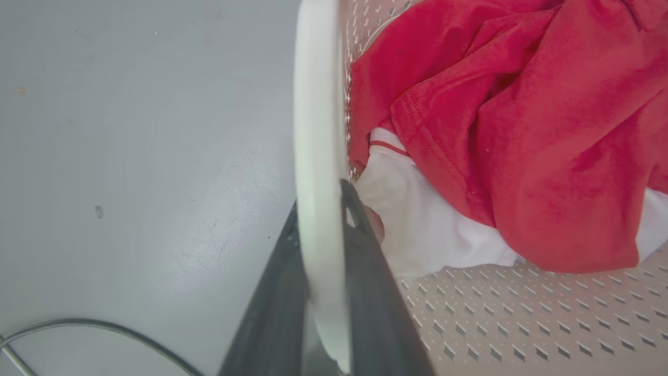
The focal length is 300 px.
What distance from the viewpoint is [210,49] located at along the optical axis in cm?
21.9

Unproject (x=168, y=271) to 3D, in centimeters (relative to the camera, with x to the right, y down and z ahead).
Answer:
(-13.8, 6.9, 25.2)

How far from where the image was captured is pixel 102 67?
22.4 centimetres

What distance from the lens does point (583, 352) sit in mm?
163

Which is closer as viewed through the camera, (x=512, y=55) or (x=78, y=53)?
(x=512, y=55)

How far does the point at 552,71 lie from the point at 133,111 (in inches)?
11.17

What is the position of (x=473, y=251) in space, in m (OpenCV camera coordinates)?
(0.092, 0.042, 0.199)

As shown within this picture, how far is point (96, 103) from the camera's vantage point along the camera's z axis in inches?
9.00

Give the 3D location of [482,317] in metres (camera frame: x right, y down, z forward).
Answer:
(0.091, 0.079, 0.185)

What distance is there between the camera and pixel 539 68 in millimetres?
150

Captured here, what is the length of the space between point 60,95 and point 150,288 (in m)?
0.173

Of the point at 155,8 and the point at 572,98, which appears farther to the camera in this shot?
the point at 155,8

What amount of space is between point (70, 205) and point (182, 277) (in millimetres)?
113

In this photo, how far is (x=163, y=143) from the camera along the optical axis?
23.2 centimetres

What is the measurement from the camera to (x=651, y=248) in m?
0.195

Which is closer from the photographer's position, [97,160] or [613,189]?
[613,189]

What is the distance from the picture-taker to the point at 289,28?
214 mm

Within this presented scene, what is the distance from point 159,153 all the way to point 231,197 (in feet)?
0.215

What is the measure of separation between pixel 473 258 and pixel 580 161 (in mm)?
87

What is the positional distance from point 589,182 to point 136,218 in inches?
12.71

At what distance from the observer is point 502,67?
163 millimetres
